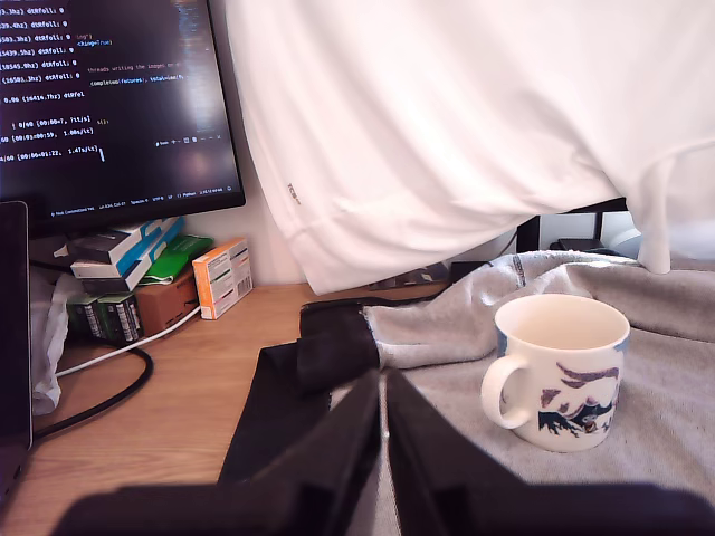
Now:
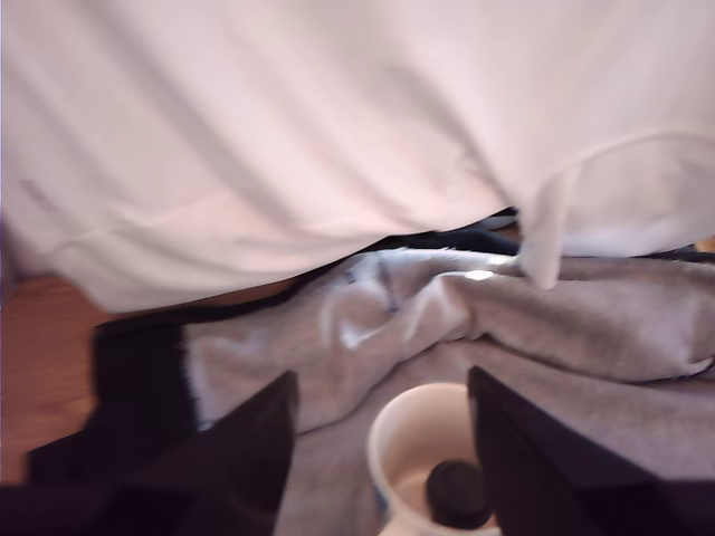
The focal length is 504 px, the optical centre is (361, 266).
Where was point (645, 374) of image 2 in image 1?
out of view
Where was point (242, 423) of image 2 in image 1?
on the gripper
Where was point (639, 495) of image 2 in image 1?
on the gripper
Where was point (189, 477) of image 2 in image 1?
on the gripper
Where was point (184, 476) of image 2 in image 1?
on the gripper
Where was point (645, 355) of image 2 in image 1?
out of view
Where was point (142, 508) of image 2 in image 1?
on the gripper
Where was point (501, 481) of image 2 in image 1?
on the gripper
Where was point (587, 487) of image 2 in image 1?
on the gripper
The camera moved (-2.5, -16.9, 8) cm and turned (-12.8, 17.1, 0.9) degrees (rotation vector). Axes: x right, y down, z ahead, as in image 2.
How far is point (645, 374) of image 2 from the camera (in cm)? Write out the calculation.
In image 1: out of view, so can't triangulate
Estimated depth ≈ 50.2 cm
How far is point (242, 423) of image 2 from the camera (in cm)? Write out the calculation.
In image 1: it moves with the camera, so can't triangulate
Estimated depth ≈ 10.1 cm
